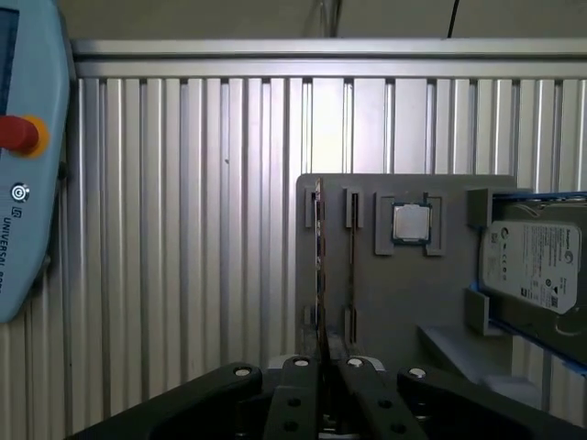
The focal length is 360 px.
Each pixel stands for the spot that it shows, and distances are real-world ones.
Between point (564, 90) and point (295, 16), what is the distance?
264 mm

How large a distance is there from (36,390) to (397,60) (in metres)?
0.482

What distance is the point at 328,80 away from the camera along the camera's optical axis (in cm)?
34.2

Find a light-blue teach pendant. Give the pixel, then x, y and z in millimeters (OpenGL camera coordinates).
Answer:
(23, 183), at (-236, 35, -312)

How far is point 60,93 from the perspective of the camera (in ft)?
1.018

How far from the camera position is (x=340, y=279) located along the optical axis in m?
0.341

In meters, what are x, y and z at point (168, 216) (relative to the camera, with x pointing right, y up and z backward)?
(-0.122, 0.007, -0.350)

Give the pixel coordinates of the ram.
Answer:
(320, 266)

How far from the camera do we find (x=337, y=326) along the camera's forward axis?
1.111 feet

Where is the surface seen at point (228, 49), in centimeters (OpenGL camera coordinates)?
(-6.2, 16.5, -34.1)

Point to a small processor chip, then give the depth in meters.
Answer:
(410, 223), 0.326 meters

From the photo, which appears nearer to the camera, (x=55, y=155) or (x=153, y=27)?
(x=55, y=155)

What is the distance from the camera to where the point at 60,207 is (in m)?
0.352

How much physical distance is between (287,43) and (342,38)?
0.052 metres

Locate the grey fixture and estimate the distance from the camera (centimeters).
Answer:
(404, 293), 34.1 centimeters

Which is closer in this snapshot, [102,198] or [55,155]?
[55,155]

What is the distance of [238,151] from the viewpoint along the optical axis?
0.346 m

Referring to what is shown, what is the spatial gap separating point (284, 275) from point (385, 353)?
0.398 feet

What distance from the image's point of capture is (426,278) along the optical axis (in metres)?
0.340

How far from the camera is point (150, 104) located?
0.347 metres
